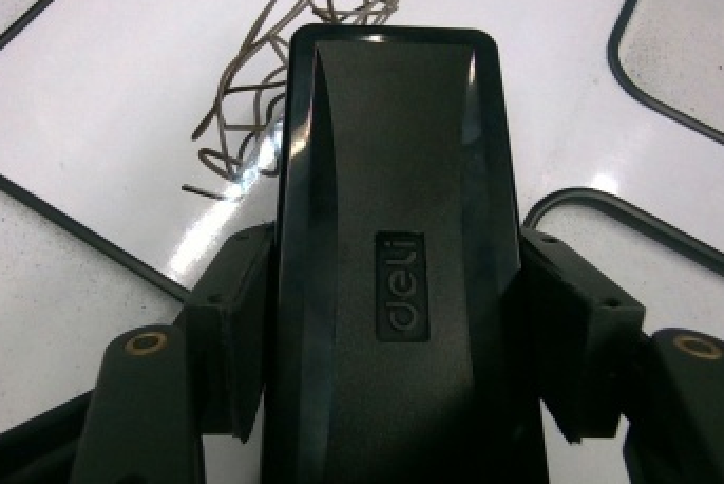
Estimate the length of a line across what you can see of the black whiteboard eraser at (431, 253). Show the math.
Physical size ≈ 4.3 cm
Edge pixels: (277, 253), (518, 253)
Size in the image = 518 - 277 = 241 px
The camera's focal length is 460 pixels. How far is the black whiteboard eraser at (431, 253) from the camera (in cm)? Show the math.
Distance from the camera = focal length · physical size / size in the image = 460 · 4.3 / 241 = 8.2 cm
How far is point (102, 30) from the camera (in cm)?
14.0
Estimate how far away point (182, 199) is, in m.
0.12
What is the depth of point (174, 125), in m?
0.13
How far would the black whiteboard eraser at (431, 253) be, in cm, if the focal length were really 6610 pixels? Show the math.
Distance from the camera = focal length · physical size / size in the image = 6610 · 4.3 / 241 = 117.9 cm
